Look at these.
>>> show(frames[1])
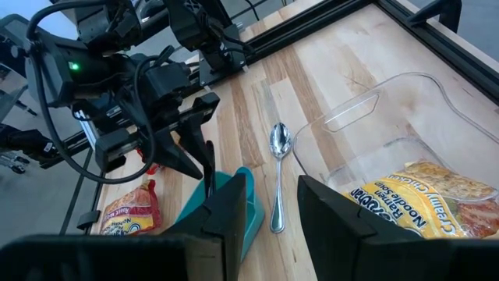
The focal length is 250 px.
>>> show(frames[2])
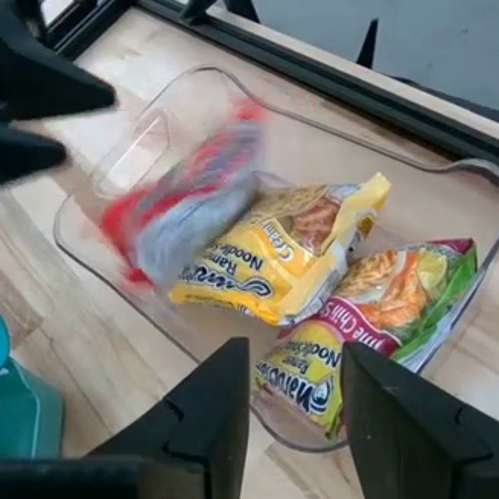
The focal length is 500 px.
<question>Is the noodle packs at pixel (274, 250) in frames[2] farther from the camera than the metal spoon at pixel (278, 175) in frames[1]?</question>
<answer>No</answer>
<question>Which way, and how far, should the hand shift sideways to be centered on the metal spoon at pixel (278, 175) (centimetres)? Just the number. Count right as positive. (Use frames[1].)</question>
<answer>3.5</answer>
